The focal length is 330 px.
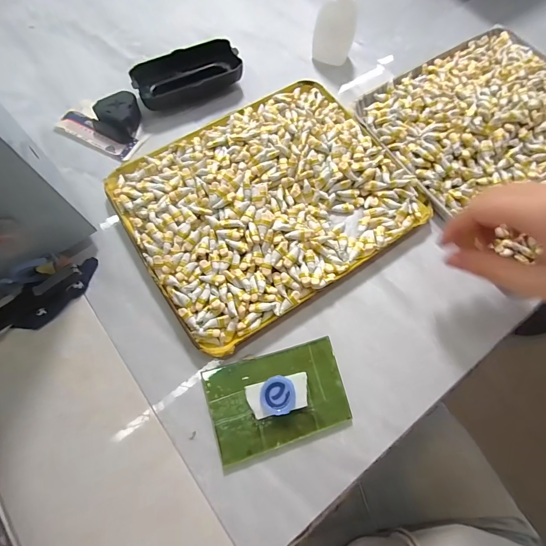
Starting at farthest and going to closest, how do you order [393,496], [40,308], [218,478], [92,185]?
[393,496] → [92,185] → [40,308] → [218,478]

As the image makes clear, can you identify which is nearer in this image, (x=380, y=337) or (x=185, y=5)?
(x=380, y=337)

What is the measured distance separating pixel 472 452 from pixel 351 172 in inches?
15.98

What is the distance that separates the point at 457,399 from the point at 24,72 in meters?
1.244

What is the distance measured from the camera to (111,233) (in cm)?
29.8

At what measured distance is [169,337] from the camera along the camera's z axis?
0.267 metres

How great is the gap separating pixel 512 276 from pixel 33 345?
14.07 inches

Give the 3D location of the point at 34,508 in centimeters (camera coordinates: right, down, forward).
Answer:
(-15.8, 15.7, 21.7)

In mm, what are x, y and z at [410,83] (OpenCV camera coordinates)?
(146, -201, 344)

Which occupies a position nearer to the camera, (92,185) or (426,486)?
(92,185)

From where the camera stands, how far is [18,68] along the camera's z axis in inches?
14.25

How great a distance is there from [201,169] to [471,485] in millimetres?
493

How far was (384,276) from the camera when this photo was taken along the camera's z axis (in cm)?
29.0

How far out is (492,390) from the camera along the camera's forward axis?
0.992 meters

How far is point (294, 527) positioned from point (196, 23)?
517 millimetres

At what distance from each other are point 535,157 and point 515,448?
3.310 feet

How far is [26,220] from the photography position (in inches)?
8.98

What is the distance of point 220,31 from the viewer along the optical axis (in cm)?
38.9

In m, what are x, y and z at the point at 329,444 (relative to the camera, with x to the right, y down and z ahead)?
(0.042, 0.127, 0.242)

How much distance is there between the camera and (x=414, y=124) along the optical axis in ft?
1.057

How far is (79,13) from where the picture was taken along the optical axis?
0.391 meters

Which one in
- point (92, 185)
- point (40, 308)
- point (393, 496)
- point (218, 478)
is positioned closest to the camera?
point (218, 478)

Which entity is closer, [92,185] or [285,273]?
[285,273]
